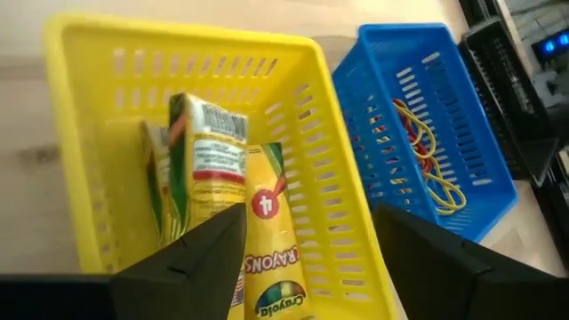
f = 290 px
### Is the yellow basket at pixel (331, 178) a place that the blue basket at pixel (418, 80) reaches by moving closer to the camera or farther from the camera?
closer

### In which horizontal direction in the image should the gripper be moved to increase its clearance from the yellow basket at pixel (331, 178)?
left

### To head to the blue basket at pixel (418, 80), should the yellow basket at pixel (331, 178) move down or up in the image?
up

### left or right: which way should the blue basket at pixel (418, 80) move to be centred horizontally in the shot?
left

